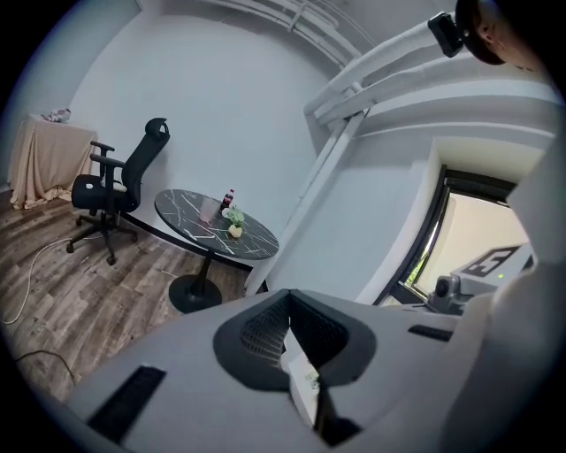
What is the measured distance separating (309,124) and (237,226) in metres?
1.359

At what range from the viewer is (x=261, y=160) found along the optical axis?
1.265 meters

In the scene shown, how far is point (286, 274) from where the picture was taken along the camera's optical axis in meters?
1.187

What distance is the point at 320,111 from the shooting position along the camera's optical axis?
1203mm

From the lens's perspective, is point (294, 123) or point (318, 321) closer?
point (318, 321)

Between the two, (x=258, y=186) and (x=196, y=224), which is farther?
(x=258, y=186)

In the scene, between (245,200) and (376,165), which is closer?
(376,165)

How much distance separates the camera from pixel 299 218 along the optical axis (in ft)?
3.377

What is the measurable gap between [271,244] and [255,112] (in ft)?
4.216

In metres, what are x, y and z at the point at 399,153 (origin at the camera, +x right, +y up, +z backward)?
(0.758, 0.473, -0.656)

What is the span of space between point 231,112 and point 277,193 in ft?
3.135

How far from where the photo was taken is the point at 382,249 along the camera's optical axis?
565mm

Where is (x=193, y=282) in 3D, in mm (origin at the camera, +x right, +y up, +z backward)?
(-785, -498, -961)

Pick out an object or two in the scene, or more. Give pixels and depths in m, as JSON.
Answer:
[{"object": "cup", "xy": [208, 208], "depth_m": 0.570}]

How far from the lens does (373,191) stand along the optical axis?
0.755 m

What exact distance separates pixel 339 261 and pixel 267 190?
99.6cm

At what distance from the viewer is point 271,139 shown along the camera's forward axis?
3.997 ft

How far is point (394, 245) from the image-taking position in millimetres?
530
